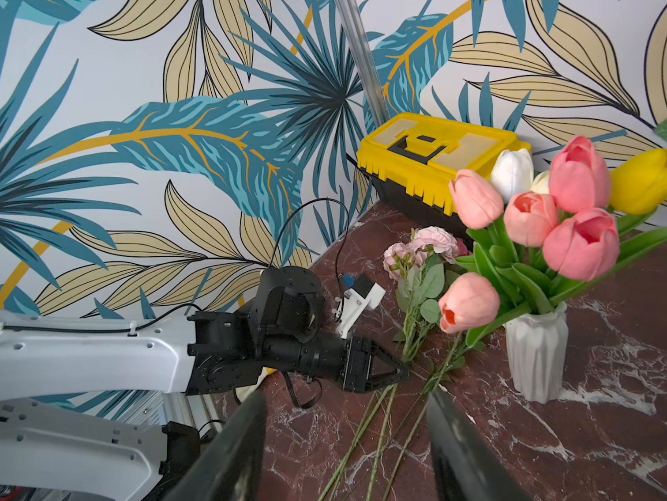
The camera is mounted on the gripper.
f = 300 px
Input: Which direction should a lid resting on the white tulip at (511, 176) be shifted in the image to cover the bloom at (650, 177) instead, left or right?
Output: right
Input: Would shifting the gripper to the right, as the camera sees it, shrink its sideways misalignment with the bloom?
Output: yes
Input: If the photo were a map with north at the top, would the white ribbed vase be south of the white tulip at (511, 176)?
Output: yes
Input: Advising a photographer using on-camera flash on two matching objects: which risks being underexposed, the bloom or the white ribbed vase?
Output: the white ribbed vase
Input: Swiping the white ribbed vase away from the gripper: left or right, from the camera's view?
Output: right
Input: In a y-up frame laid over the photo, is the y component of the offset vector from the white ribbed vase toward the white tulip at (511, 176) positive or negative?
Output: positive
